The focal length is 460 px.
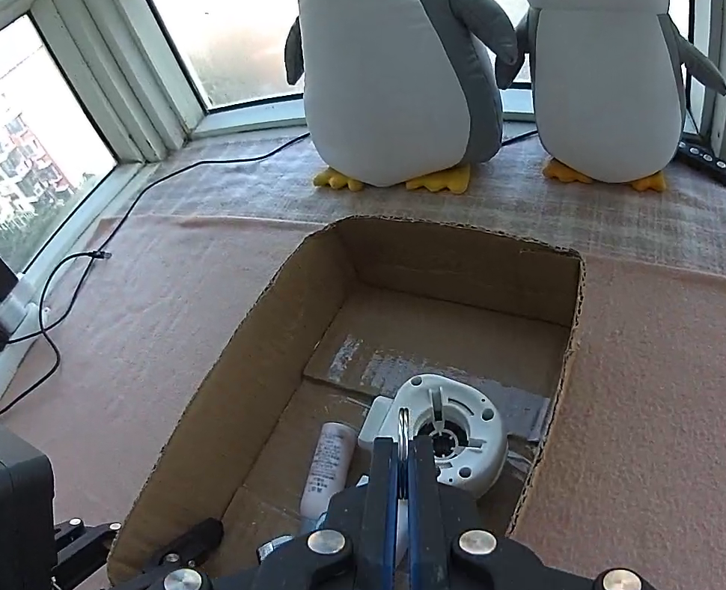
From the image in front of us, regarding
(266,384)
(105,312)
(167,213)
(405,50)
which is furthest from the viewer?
(167,213)

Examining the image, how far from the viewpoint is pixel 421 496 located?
0.298ft

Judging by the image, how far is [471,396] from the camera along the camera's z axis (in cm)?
20.0

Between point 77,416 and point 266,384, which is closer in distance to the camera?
point 266,384

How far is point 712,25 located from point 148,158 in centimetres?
73.0

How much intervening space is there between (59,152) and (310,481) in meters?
0.615

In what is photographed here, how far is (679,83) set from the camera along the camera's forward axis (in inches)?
10.11

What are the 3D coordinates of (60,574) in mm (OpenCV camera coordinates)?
(-161, 137, 167)

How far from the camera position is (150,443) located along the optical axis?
1.004ft

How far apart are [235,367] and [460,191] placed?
0.768ft

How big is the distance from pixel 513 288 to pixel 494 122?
0.569 ft

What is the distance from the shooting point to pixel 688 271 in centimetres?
25.6

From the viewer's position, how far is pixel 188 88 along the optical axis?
61.2cm

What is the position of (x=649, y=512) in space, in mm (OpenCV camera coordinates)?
(141, 107, 179)

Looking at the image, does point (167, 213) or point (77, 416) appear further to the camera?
point (167, 213)

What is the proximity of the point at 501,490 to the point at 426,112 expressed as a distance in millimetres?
279

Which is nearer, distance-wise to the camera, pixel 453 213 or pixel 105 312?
pixel 453 213

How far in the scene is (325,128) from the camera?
0.392 m

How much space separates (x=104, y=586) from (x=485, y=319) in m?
0.322

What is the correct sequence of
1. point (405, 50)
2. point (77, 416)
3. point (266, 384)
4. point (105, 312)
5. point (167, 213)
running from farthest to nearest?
1. point (167, 213)
2. point (105, 312)
3. point (77, 416)
4. point (405, 50)
5. point (266, 384)

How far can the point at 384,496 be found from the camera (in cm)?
9.2

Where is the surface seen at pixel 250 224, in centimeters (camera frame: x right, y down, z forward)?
(-11.0, -7.0, 44.0)

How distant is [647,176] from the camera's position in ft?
1.023
